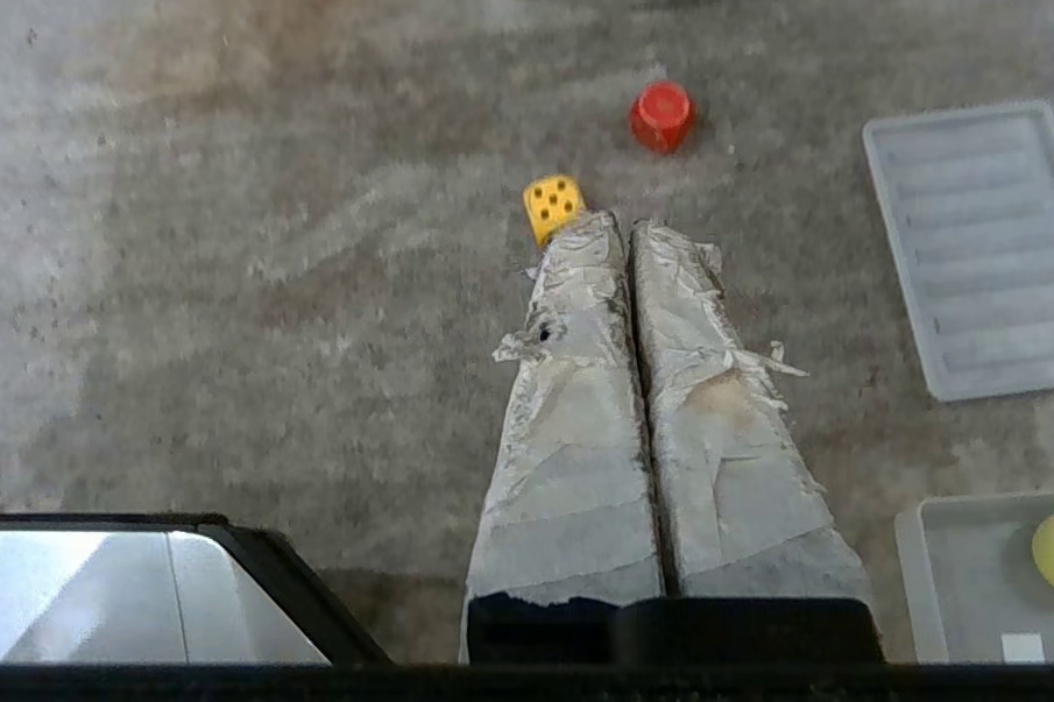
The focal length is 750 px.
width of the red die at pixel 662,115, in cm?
5.8 centimetres
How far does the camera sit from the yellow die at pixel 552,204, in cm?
66.8 centimetres
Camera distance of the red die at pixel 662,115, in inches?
27.1 inches
